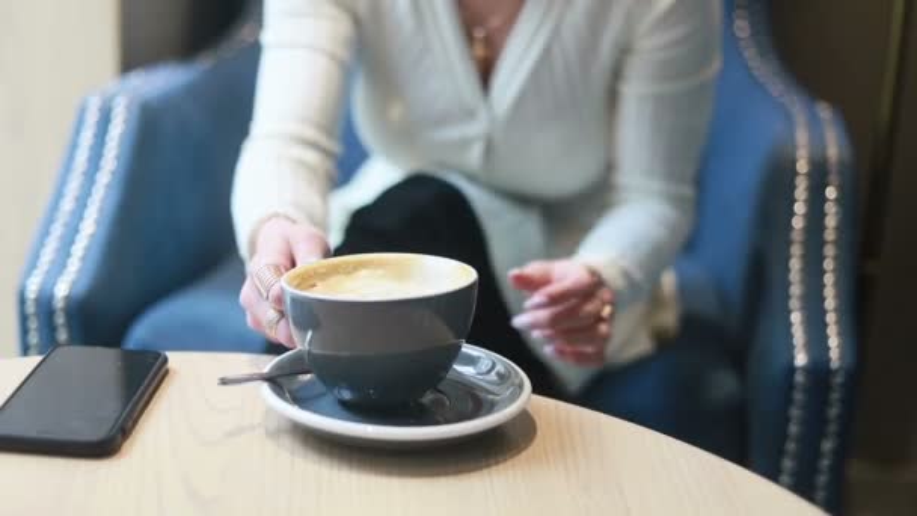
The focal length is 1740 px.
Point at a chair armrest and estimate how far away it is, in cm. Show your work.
Location: (138, 199)
Edge pixels: (44, 350), (249, 30)
Size in the image = sqrt((249 - 44)**2 + (350 - 30)**2) = 380 px
Actual size ~ 36.9 cm
Distance = focal length * actual size / size in the image = 1740 * 36.9 / 380 = 169.0 cm
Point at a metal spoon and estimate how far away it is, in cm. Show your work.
Location: (260, 376)
Edge pixels: (217, 380), (311, 370)
Size in the image = sqrt((311 - 217)**2 + (380 - 370)**2) = 95 px
Actual size ~ 5.9 cm
Distance = focal length * actual size / size in the image = 1740 * 5.9 / 95 = 108.1 cm
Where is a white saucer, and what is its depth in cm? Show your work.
Location: (418, 423)
Edge pixels: (276, 411), (530, 396)
Size in the image = sqrt((530 - 276)**2 + (411 - 396)**2) = 254 px
Actual size ~ 15.4 cm
Distance = focal length * actual size / size in the image = 1740 * 15.4 / 254 = 105.5 cm
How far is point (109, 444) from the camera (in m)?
1.02
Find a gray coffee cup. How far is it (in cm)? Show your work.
Location: (380, 323)
Edge pixels: (291, 329), (472, 317)
Size in the image = sqrt((472 - 291)**2 + (329 - 317)**2) = 181 px
Actual size ~ 10.7 cm
Distance = focal length * actual size / size in the image = 1740 * 10.7 / 181 = 102.9 cm
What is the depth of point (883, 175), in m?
2.12
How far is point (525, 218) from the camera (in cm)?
164.2
